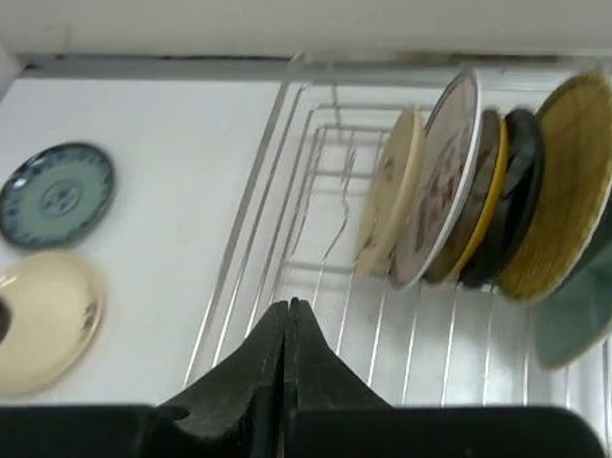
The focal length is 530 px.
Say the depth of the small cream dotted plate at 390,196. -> roughly 41.0 cm
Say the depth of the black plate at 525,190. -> roughly 35.9 cm
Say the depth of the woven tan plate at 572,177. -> roughly 35.1 cm
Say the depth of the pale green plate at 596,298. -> roughly 31.9 cm
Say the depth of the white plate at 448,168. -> roughly 37.6 cm
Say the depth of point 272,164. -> roughly 59.3 cm
